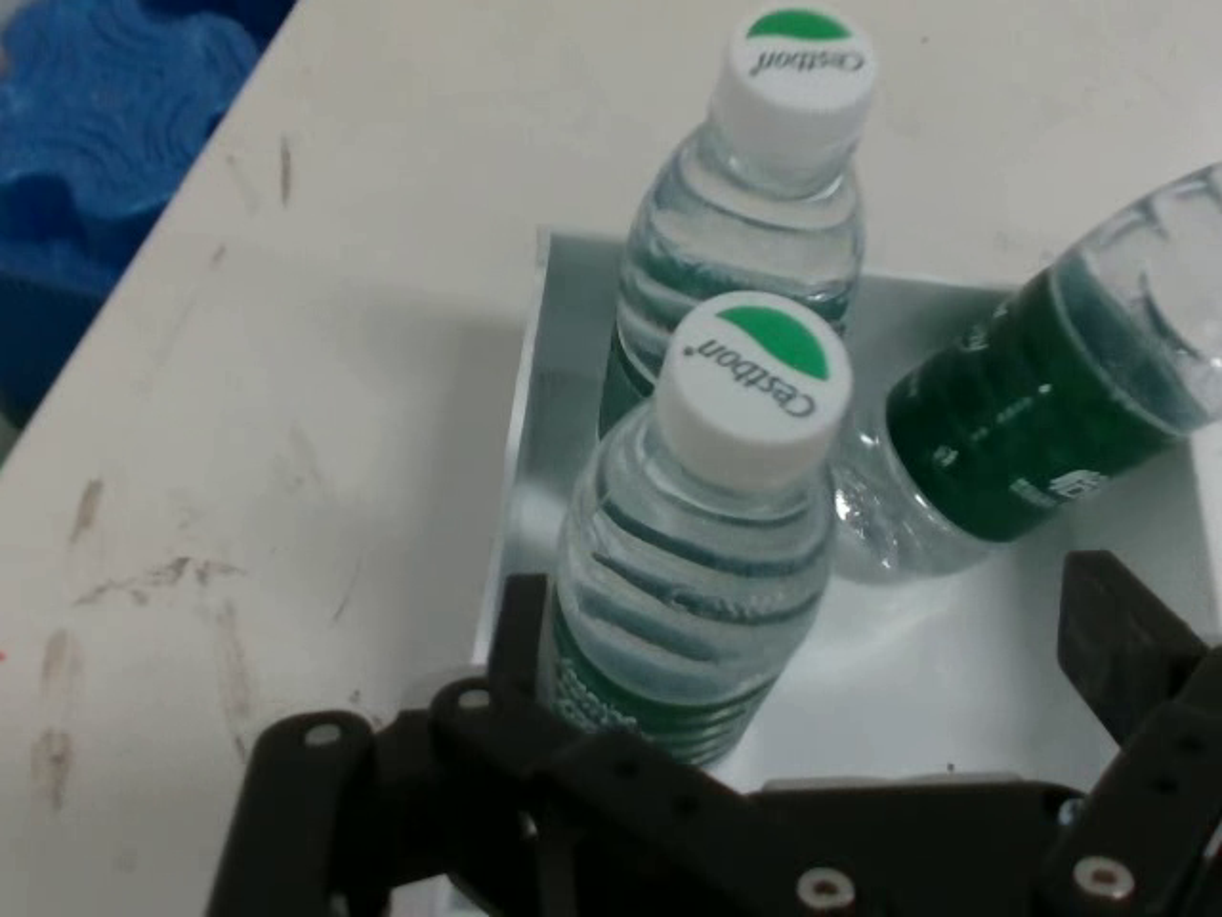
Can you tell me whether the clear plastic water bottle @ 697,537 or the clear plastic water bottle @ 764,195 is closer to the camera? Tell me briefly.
The clear plastic water bottle @ 697,537, I think.
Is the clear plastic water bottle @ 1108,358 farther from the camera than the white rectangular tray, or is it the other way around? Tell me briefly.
That would be the white rectangular tray.
